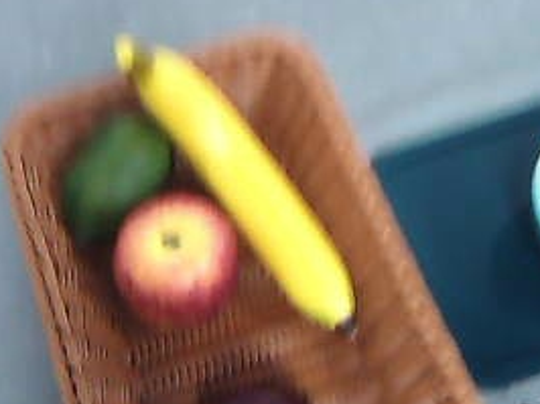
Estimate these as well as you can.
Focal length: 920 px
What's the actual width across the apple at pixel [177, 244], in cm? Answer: 6.6
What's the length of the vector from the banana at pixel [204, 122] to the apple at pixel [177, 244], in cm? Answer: 8.2
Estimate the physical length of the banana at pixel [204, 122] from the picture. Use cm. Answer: 19.1
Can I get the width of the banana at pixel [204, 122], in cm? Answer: 4.1
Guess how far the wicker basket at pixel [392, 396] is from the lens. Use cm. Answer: 50.5
